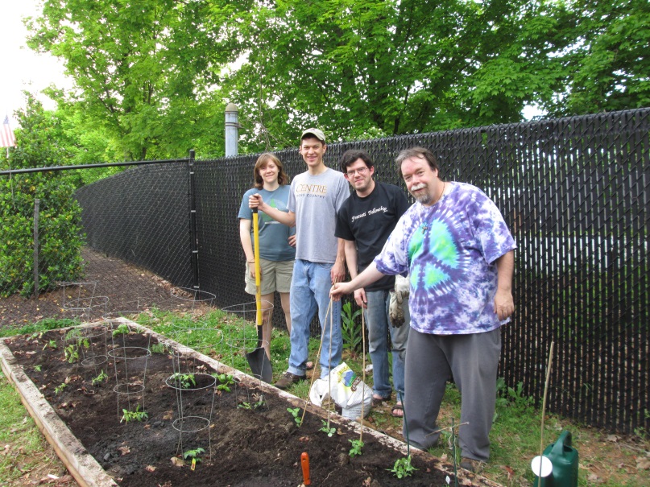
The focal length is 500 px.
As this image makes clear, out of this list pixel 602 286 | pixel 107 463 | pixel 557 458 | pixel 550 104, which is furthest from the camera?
pixel 550 104

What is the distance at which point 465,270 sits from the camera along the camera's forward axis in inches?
102

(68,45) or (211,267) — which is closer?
(211,267)

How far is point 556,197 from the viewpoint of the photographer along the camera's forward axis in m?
3.51

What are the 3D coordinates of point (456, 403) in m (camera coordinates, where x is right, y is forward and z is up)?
(1.01, 3.89, -1.23)

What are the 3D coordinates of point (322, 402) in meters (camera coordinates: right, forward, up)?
(-0.02, 3.51, -1.11)

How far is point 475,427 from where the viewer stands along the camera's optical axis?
267 centimetres

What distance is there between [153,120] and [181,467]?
12137 millimetres

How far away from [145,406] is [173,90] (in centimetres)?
1082

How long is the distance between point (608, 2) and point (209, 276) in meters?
8.68

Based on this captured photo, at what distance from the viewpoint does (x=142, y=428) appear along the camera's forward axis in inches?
127

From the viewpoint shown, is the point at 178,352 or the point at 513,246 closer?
the point at 513,246

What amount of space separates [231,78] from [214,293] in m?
7.96

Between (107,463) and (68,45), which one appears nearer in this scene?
(107,463)

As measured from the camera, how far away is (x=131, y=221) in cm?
966

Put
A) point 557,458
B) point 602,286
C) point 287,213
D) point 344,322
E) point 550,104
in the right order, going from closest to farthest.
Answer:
point 557,458 → point 602,286 → point 287,213 → point 344,322 → point 550,104

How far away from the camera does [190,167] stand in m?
7.42

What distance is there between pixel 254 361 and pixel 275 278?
93 centimetres

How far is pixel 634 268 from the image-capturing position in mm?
3180

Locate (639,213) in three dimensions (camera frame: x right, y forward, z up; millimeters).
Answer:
(1948, 3131, 185)

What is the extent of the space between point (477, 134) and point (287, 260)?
1.97 metres

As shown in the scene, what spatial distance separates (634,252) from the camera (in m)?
3.18

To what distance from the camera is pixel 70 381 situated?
4.06m
